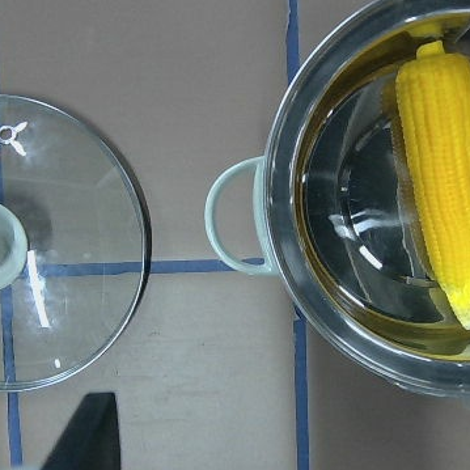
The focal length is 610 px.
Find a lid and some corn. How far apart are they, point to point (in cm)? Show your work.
Lid: at (3, 228), depth ≈ 44.8 cm
Corn: at (439, 105), depth ≈ 37.8 cm
Gap across the image ≈ 30.7 cm
Depth gap = 44.8 - 37.8 = 7.0 cm
Total distance = sqrt(gap across the image^2 + depth gap^2) = sqrt(30.7^2 + 7.0^2) = 31.5 cm
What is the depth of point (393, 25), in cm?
34.1
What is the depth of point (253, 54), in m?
0.471
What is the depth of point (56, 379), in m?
0.495
